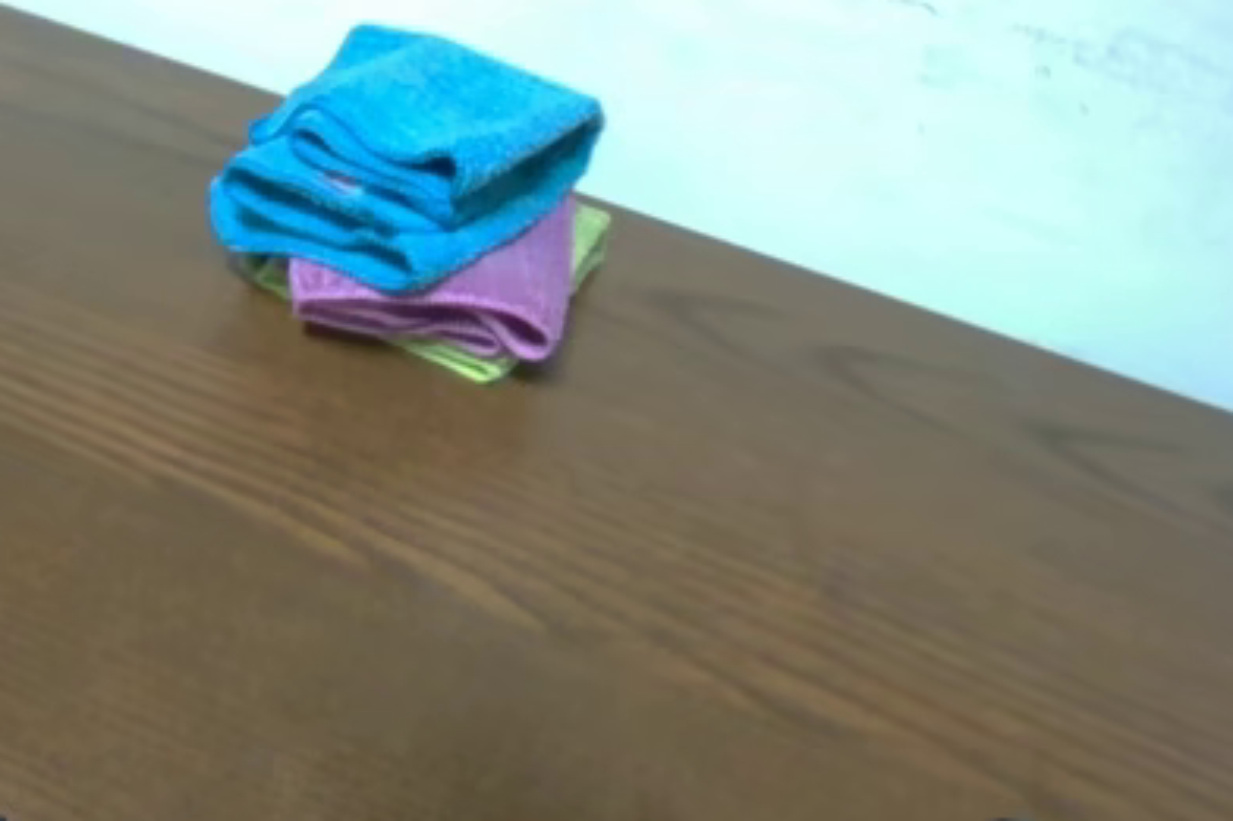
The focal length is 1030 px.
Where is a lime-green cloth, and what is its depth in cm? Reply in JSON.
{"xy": [485, 369], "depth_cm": 42.2}
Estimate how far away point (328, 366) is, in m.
0.411
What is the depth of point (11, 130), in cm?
50.7
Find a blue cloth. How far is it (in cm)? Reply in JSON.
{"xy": [423, 149], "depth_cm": 38.4}
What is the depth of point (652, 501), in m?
0.391
